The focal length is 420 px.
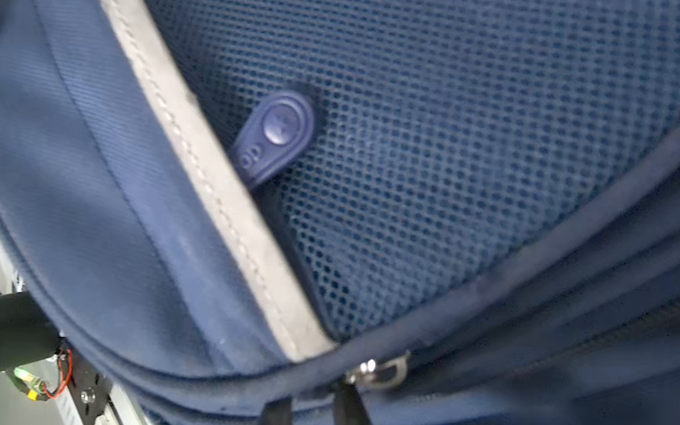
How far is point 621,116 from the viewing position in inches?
2.93

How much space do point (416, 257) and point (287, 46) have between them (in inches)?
1.98

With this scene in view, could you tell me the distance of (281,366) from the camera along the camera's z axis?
0.09 meters

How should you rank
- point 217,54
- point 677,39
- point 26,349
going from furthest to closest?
point 26,349, point 217,54, point 677,39

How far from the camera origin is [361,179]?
0.09 m

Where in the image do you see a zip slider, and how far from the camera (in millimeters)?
(382, 368), 88 millimeters

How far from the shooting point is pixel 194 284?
92mm

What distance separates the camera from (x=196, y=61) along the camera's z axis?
9.5cm

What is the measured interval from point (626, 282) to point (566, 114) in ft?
0.12

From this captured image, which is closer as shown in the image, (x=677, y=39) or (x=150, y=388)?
(x=677, y=39)

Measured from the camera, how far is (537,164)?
78mm

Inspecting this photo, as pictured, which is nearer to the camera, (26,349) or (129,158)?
(129,158)

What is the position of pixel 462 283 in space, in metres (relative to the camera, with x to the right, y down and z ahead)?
(0.022, 0.012, 0.081)

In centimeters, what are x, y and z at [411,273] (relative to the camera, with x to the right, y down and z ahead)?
(1.3, 1.0, 8.3)

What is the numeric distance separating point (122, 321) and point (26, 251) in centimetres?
3.4

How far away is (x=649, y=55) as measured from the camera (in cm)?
7.3

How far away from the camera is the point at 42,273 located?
10.3 cm
